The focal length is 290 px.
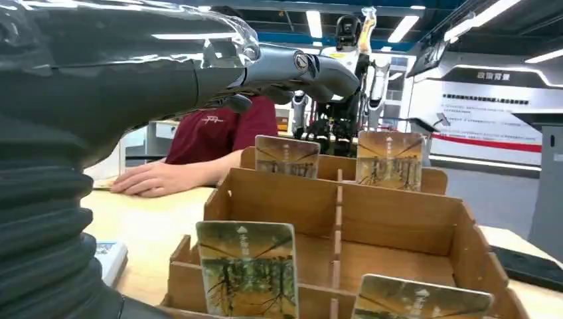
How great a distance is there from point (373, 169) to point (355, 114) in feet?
5.589

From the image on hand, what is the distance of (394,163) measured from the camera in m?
0.241

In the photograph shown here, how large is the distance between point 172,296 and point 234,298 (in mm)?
40

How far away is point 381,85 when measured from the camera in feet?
5.749

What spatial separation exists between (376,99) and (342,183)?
5.399ft

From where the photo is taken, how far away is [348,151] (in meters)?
1.907

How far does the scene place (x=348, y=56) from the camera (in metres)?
1.760

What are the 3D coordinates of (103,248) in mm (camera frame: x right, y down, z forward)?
(-174, 83, 268)

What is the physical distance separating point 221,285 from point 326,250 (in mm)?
99

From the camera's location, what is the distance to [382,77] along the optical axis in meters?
1.760

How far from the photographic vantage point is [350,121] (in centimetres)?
187.7

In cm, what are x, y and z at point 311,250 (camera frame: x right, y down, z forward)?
(2.0, 7.2, 22.9)

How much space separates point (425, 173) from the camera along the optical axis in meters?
0.245

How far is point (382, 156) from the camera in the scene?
0.243m

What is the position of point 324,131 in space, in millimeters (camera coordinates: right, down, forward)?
(256, -197, 1927)

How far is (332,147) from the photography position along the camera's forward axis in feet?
6.346
